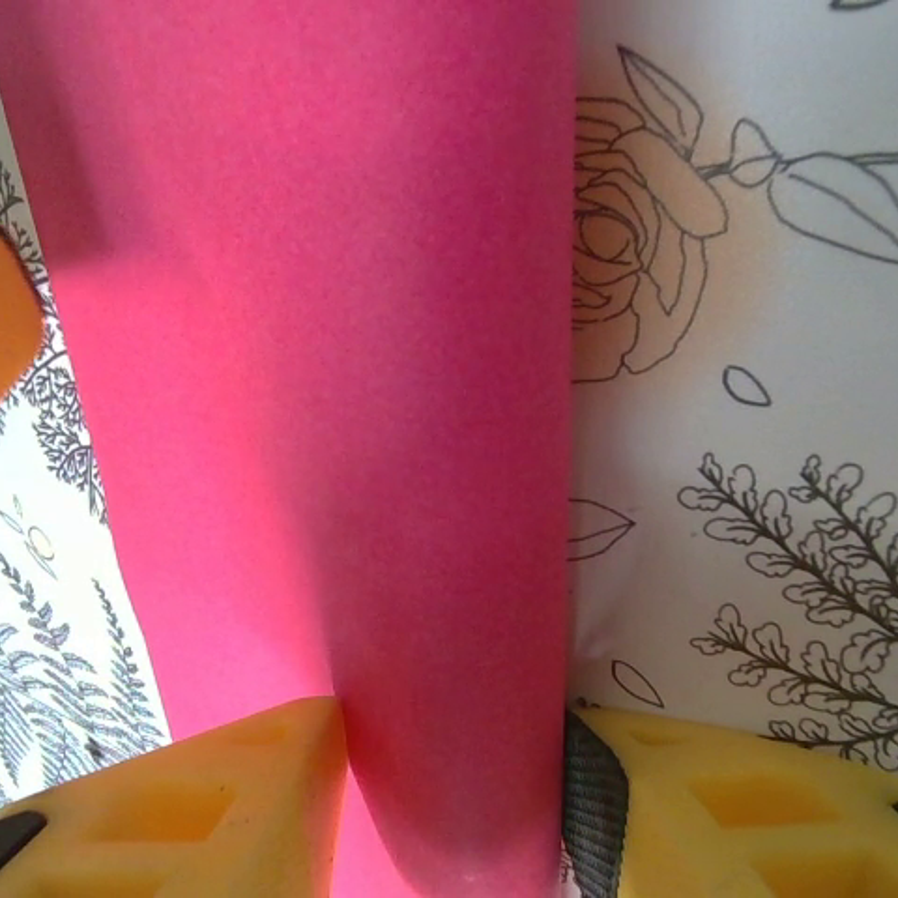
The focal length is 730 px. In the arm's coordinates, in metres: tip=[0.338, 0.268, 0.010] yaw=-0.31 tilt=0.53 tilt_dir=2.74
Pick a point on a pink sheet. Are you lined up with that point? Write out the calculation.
Pink sheet: pixel (300, 204)
Going straight down, the gripper lands at: (467, 726)
Error right in the picture ≈ -0.013 m
Error up in the picture ≈ 0.064 m
Picture right, in the arm's axes = (cos(yaw), sin(yaw)) = (cos(-0.31), sin(-0.31)) = (0.952, -0.305)
Picture up, in the arm's axes = (-sin(yaw), cos(yaw)) = (0.305, 0.952)
Move = error right × picture right + error up × picture up = -0.013 × (0.952, -0.305) + 0.064 × (0.305, 0.952) = (0.007, 0.065) m
New position = tip + move = (0.338, 0.268) + (0.007, 0.065) = (0.345, 0.333) m
Length of the move = √(0.007² + 0.065²) = 0.065 m
Lined up (within 0.02 m)? 0.065 ≥ 0.02, so no
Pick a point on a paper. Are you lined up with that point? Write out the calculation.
Paper: pixel (812, 313)
Going straight down, the gripper lands at: (467, 726)
Error right in the picture ≈ 0.032 m
Error up in the picture ≈ 0.055 m
Picture right, in the arm's axes = (cos(yaw), sin(yaw)) = (cos(-0.31), sin(-0.31)) = (0.952, -0.305)
Picture up, in the arm's axes = (-sin(yaw), cos(yaw)) = (0.305, 0.952)
Move = error right × picture right + error up × picture up = 0.032 × (0.952, -0.305) + 0.055 × (0.305, 0.952) = (0.047, 0.043) m
New position = tip + move = (0.338, 0.268) + (0.047, 0.043) = (0.385, 0.311) m
Length of the move = √(0.047² + 0.043²) = 0.064 m
Lined up (within 0.02 m)? 0.064 ≥ 0.02, so no
